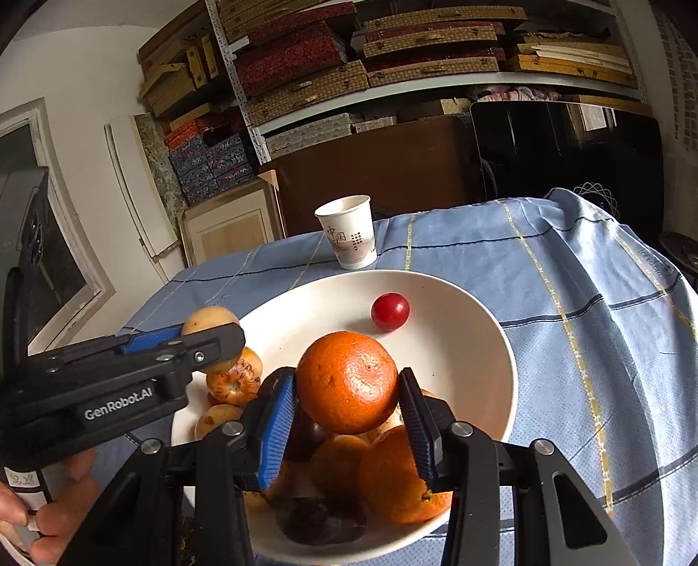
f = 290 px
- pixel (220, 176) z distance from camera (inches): 53
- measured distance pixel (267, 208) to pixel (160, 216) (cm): 68
